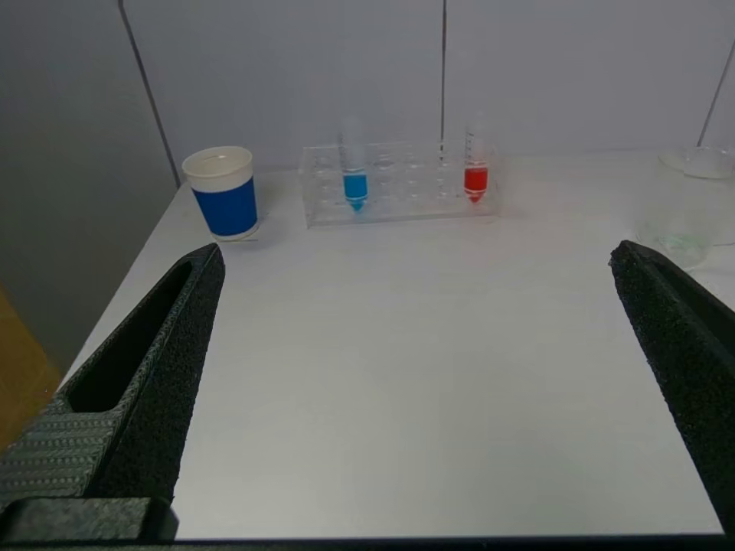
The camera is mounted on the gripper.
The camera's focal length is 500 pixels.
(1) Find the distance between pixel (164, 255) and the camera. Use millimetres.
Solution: around 592 mm
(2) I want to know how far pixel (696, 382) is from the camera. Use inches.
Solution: around 3.4 in
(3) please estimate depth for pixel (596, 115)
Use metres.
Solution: around 0.707 m
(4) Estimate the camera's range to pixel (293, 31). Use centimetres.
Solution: around 63.9 cm
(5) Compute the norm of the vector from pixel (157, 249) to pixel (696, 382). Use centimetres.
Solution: around 60.8 cm
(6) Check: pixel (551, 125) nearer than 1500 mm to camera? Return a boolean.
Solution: true
